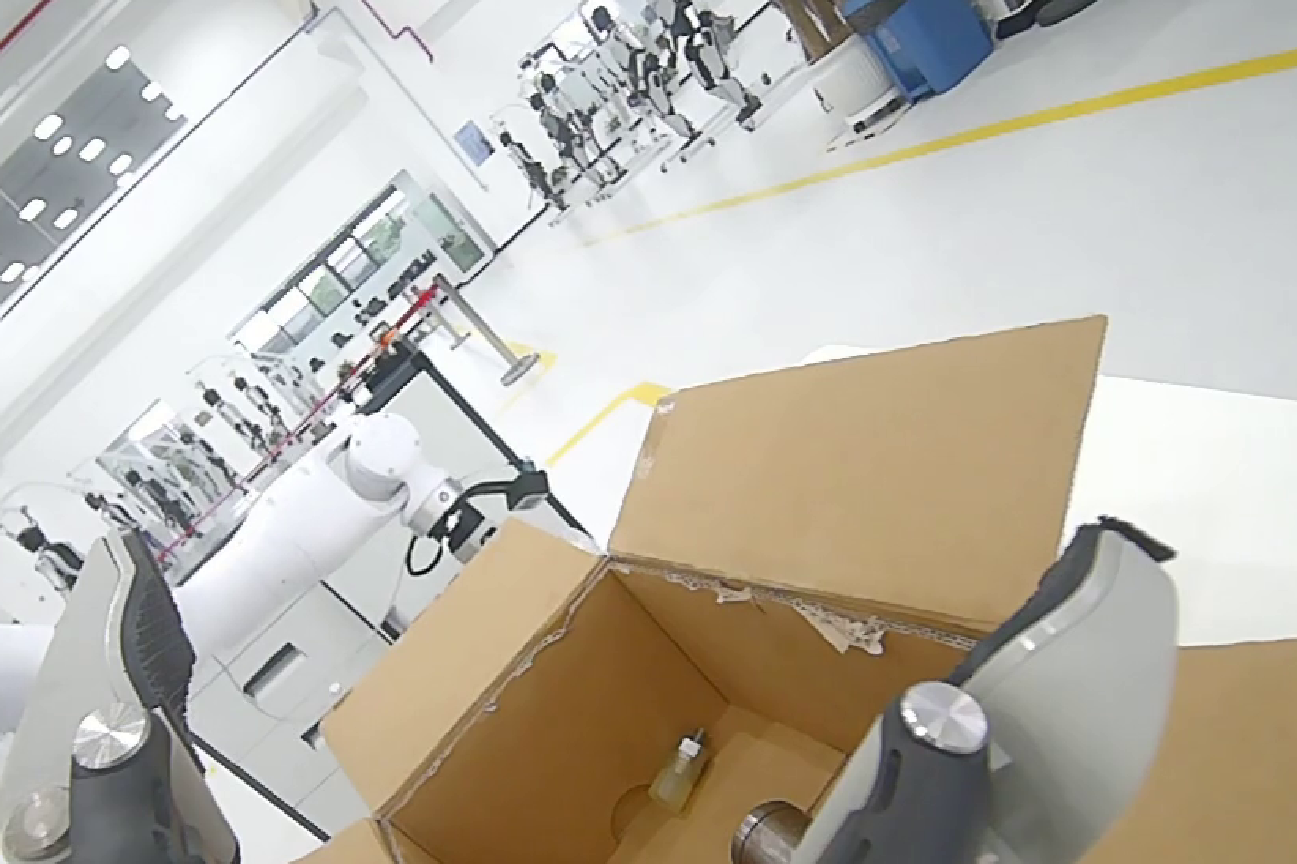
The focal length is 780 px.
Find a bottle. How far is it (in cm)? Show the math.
Location: (676, 782)
Edge pixels: (664, 806), (700, 732)
Apparent size = sqrt((700 - 664)^2 + (806 - 732)^2) = 82 px
Actual size ≈ 5.4 cm
Depth = focal length * actual size / apparent size = 780 * 5.4 / 82 = 51.4 cm
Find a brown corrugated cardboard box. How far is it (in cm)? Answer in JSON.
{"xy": [817, 540], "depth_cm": 35.9}
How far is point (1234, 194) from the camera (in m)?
1.568
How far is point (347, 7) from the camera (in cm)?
567.1
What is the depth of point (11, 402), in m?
5.583
